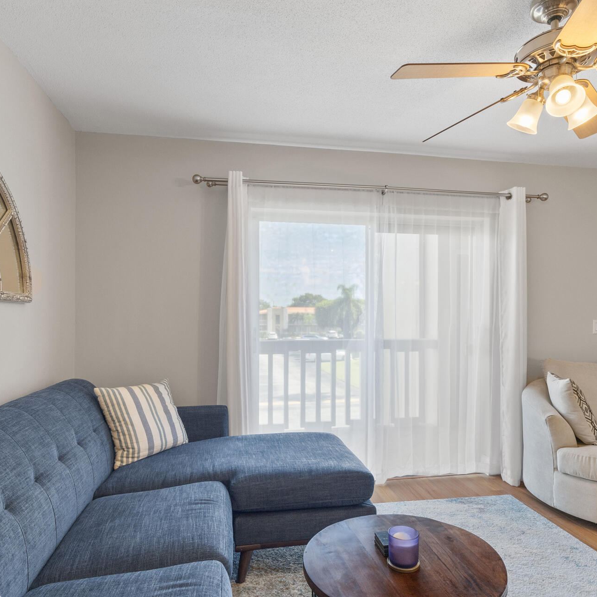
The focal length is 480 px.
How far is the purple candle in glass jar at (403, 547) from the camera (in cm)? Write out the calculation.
Edge pixels: (403, 525), (403, 568)
Physical size: about 13.8 cm
Size in the image = 568 - 525 = 43 px
Distance from the camera = focal length * physical size / size in the image = 480 * 13.8 / 43 = 154.0 cm
